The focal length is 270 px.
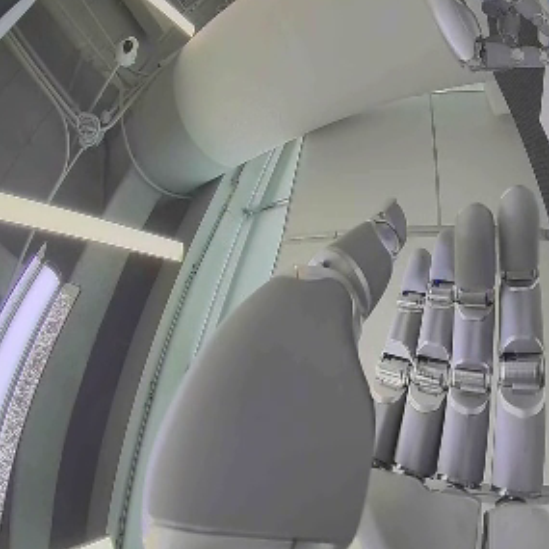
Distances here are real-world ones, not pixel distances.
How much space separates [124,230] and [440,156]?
1.678 meters

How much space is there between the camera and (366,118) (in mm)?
1586

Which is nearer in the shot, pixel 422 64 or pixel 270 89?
pixel 422 64

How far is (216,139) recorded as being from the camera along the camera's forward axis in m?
1.584

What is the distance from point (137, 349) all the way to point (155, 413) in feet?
1.216

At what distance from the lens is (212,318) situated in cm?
199.0

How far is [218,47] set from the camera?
1.237 meters

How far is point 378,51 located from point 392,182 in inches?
21.54

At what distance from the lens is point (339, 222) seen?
53.04 inches

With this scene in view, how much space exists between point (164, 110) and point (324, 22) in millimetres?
1103

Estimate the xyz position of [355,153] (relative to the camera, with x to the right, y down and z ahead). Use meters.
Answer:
(0.469, -0.611, 1.507)

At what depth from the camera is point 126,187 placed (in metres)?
1.777

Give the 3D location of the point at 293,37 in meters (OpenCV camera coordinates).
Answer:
(0.035, -0.865, 1.042)

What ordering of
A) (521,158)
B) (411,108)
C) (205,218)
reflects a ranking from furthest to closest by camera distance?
(205,218)
(411,108)
(521,158)

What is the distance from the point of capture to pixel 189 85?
1.427 metres

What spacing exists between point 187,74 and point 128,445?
1.848m

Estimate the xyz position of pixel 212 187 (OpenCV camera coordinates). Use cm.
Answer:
(-50.7, -55.5, 210.2)

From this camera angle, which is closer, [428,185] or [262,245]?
[428,185]

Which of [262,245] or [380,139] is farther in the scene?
[262,245]

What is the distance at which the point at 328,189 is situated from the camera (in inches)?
59.11

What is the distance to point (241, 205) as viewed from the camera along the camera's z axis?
7.718ft

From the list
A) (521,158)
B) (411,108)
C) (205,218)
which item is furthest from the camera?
(205,218)

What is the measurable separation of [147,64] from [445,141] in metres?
2.400
